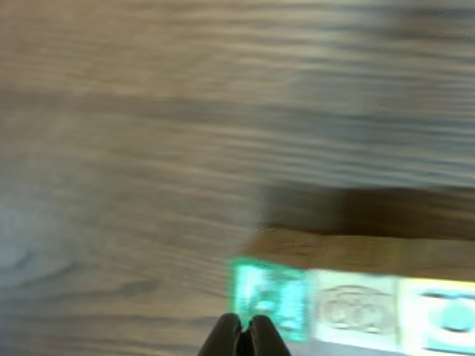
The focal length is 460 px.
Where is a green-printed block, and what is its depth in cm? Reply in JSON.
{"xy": [270, 287], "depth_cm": 16.3}
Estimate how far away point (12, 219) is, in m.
0.26
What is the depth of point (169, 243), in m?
0.22
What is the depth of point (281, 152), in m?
0.18
